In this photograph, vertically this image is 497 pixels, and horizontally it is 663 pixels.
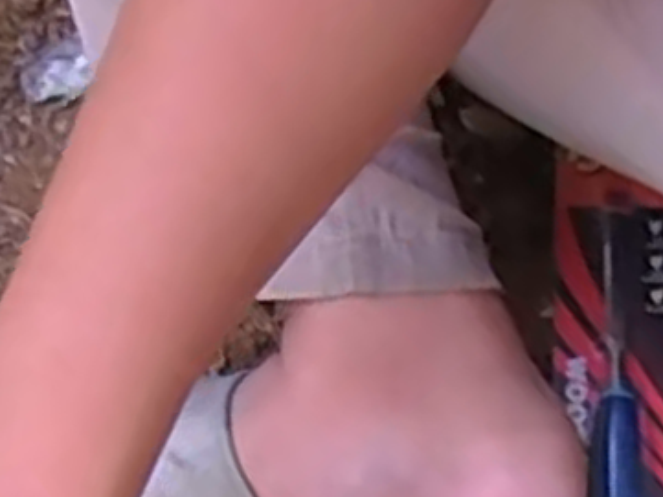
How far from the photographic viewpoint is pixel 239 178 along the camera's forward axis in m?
0.321

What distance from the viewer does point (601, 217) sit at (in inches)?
26.06

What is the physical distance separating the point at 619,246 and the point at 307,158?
35.1 centimetres

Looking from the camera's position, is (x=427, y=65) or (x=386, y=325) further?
(x=386, y=325)

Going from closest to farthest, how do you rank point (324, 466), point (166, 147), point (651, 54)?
point (166, 147)
point (651, 54)
point (324, 466)

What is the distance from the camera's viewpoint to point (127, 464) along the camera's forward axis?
31.5 cm

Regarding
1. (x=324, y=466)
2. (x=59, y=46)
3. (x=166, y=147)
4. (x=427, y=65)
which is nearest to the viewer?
(x=166, y=147)

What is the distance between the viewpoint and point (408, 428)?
0.482 meters

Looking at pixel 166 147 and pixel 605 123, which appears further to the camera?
pixel 605 123

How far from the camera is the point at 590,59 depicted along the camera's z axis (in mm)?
476

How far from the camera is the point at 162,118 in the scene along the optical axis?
12.44 inches

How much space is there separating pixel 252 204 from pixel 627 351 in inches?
13.43

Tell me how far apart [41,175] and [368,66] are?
41.0cm

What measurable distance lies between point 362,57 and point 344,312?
174 millimetres

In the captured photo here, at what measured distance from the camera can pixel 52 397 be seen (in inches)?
12.22

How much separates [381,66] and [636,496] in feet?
1.033

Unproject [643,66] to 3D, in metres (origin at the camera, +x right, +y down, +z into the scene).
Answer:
(0.111, -0.065, 0.447)

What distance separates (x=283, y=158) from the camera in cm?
32.8

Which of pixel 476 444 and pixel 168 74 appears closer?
pixel 168 74

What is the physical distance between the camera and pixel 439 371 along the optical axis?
488 millimetres

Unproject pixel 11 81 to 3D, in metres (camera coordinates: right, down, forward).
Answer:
(-0.191, -0.100, 0.730)

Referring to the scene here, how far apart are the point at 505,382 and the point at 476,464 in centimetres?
3.5

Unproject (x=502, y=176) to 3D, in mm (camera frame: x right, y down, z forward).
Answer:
(93, -39, 677)
